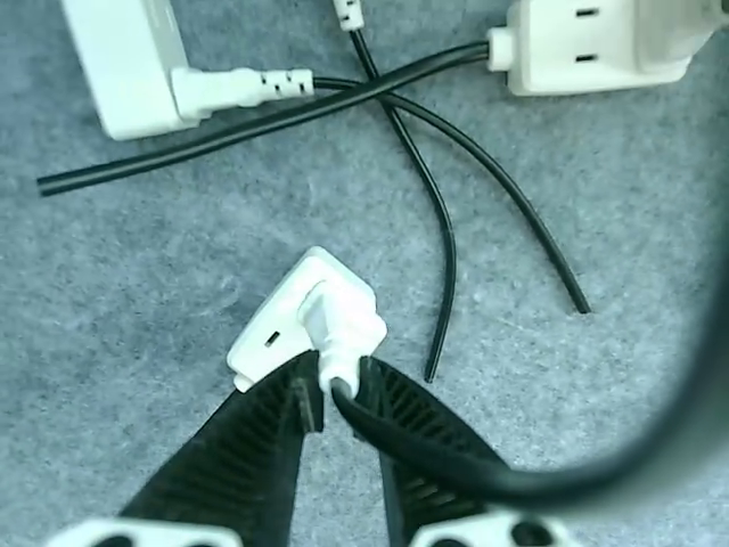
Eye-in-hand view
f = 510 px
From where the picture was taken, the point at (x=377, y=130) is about 16.8 centimeters away.
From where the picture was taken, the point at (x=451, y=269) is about 17.9 centimeters away.
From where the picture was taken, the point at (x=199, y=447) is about 9.3 centimeters away.
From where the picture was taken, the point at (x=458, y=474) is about 8.5 centimeters away.
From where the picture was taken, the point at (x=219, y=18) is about 15.8 centimeters away.
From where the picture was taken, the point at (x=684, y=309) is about 18.8 centimeters away.
